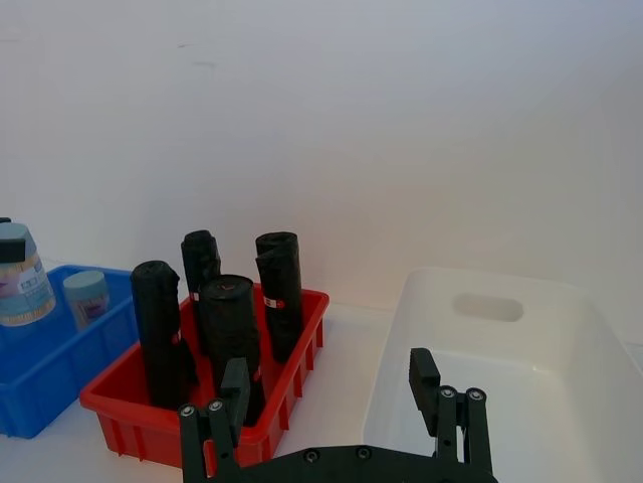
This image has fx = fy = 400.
Question: When you look at this picture and think about how far things are from the camera, which would you say is nearer, the spot at pixel [150, 246] or the white box at [523, 372]?
Answer: The white box at [523, 372]

Question: What's the range from the camera to the spot at pixel [596, 447]? No need to be exact.
Answer: 35 cm

Question: Let me check the distance from the spot at pixel [596, 447] to the white box at [523, 372]. No need to be exact.
Answer: 11 cm

Question: Tell me the distance from the camera to the spot at pixel [566, 165]. No need to be exact.
Answer: 46 cm

Question: How far does the camera sit from the spot at pixel [252, 107]? No need to be exact.
Answer: 55 cm

Question: Give me the direct distance from the spot at pixel [566, 165] to the spot at pixel [340, 39]. No need to be exact.
Answer: 31 cm

Question: How far is the spot at pixel [150, 246] to the spot at pixel [113, 42]? No need to be exact.
Answer: 32 cm

